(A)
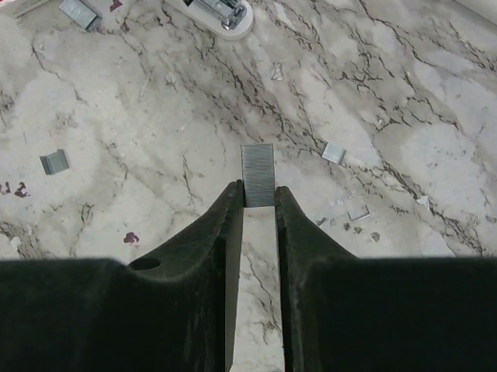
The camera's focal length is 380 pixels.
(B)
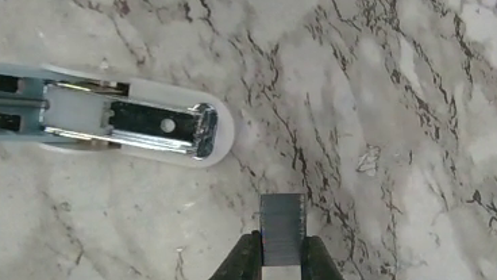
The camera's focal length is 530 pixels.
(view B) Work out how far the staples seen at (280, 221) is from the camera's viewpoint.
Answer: 5.7 inches
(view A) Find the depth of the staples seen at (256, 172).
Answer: 5.8 inches
